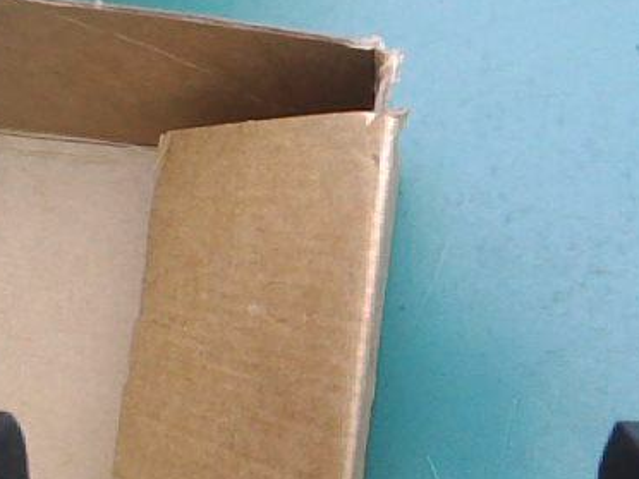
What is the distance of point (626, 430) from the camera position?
0.380 feet

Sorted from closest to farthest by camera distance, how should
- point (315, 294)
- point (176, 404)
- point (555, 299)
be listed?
point (315, 294) → point (176, 404) → point (555, 299)

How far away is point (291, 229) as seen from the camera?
8.28 inches

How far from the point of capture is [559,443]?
0.288m

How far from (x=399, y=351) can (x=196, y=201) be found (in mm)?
97

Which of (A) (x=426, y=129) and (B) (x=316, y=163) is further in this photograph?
(A) (x=426, y=129)

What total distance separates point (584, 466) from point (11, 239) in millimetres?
218

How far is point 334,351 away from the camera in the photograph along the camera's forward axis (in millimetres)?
195

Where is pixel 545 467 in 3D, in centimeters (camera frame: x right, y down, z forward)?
(7.6, 7.7, 28.8)

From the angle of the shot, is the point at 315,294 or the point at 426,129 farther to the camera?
the point at 426,129

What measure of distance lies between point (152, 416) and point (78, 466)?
78mm

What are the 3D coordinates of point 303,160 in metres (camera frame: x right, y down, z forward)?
(-0.004, -0.020, 0.210)

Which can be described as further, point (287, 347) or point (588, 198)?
point (588, 198)

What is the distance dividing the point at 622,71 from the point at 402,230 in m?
0.091

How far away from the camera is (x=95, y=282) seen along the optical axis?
0.308m

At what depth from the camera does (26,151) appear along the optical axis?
314 mm

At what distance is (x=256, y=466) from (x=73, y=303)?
0.422 ft

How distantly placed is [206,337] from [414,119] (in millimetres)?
117

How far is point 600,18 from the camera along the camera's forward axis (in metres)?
0.293

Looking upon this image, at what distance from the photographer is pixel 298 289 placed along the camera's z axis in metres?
0.206

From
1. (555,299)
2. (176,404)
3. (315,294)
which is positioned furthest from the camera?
(555,299)

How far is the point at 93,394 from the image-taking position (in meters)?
0.305

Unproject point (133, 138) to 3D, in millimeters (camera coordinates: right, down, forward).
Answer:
(-67, -36, 303)
